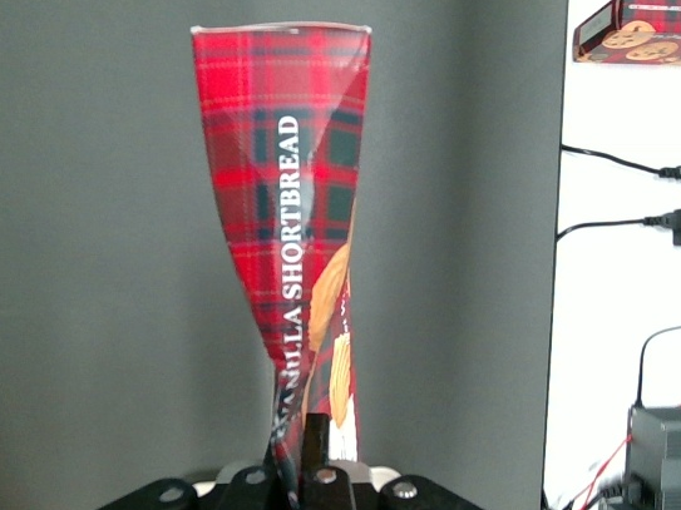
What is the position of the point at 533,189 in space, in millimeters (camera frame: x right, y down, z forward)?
(222, -75, 566)

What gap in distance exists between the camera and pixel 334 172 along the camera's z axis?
0.386 ft

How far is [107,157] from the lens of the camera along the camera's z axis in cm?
51.7

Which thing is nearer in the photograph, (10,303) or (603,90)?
(10,303)

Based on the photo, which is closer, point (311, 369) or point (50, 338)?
point (311, 369)

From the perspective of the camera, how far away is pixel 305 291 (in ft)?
0.384

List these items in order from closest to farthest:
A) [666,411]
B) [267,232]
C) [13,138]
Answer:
[267,232]
[13,138]
[666,411]

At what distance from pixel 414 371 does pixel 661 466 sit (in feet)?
0.954

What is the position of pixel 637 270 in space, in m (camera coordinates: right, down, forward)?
(0.354, 0.018, 0.579)

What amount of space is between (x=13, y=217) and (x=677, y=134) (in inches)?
29.62

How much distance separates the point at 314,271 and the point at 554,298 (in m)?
0.523

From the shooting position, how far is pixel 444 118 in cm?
55.4

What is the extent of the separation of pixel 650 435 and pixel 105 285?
634 mm

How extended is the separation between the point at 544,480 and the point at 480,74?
48.3 cm

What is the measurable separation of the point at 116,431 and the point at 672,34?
71.2 centimetres

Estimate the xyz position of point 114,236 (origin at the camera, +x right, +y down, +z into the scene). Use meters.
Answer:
(-0.242, -0.020, 0.518)

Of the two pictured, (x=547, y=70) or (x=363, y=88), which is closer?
(x=363, y=88)

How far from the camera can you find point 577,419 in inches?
22.63

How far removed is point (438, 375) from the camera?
55.7cm

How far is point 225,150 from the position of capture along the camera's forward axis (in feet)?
0.387

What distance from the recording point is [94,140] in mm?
515

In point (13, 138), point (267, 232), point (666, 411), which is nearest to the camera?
point (267, 232)

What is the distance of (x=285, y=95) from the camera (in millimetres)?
115
